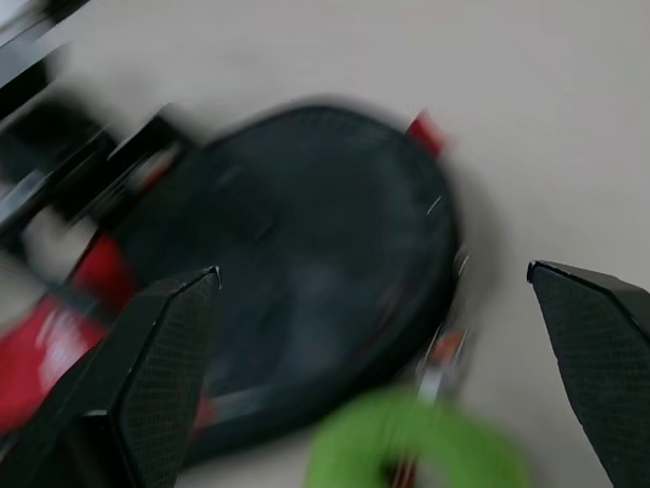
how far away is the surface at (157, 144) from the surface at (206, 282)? About 16.7cm.
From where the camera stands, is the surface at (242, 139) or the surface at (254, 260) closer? The surface at (254, 260).
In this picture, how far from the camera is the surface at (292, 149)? About 24.7cm.
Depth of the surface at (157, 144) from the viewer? About 24.1cm.
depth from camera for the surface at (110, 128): About 21.7cm.
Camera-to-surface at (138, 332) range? About 7.1cm.
